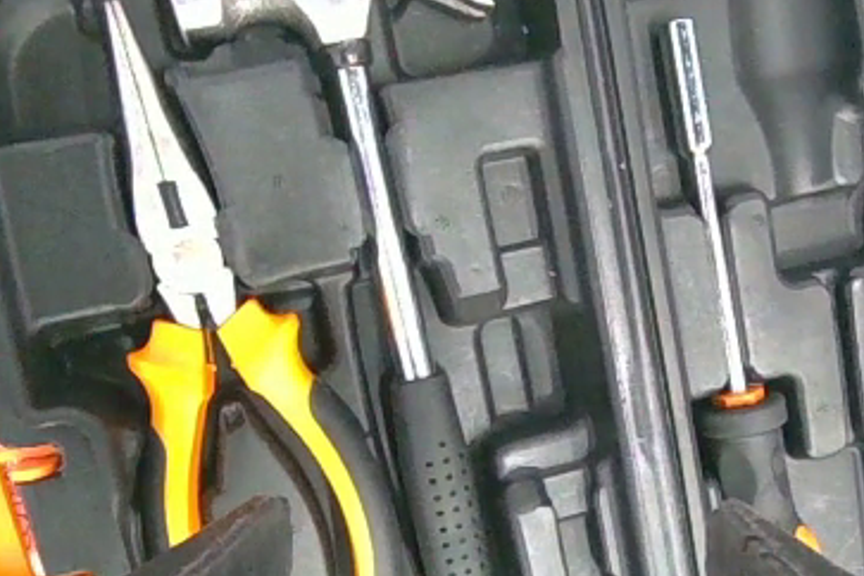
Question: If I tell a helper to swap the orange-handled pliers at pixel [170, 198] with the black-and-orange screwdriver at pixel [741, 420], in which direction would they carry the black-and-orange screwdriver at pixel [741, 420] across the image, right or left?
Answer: left

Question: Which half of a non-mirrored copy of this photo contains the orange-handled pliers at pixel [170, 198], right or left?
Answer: left

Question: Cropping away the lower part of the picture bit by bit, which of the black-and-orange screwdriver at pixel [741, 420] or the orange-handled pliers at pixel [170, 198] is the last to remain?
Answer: the orange-handled pliers

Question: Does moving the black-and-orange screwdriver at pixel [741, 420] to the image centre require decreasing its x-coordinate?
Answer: yes

